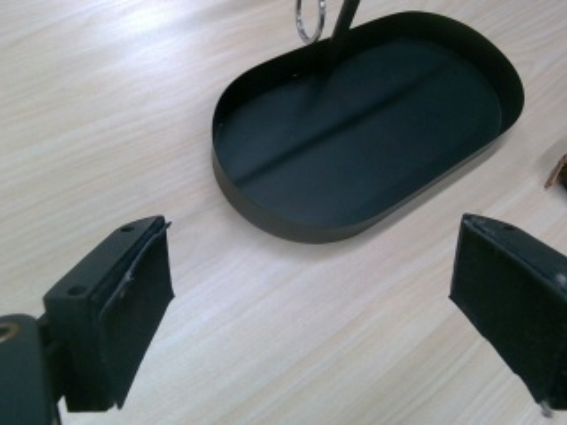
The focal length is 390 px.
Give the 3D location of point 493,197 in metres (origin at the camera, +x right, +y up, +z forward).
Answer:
(0.174, 0.012, 0.321)

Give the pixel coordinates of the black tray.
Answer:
(254,193)

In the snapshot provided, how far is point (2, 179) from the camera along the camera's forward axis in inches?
10.31

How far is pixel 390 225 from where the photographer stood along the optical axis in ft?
0.962

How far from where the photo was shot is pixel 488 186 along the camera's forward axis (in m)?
0.326

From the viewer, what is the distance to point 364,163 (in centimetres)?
31.5

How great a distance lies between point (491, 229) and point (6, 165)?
1.003ft

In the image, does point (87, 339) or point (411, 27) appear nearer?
point (87, 339)

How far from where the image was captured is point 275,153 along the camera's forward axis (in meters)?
0.306

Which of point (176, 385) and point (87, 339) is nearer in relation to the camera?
point (87, 339)

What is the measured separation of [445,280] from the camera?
279mm

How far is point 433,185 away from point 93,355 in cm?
29.0

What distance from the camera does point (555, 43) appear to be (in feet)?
1.434

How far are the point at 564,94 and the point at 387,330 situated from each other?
0.329 metres

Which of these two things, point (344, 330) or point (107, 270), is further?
point (344, 330)

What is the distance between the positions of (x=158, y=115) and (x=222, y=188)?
8.8 cm

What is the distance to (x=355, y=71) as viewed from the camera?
0.360 meters

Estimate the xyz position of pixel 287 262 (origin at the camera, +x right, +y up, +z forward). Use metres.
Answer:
(0.003, -0.035, 0.267)
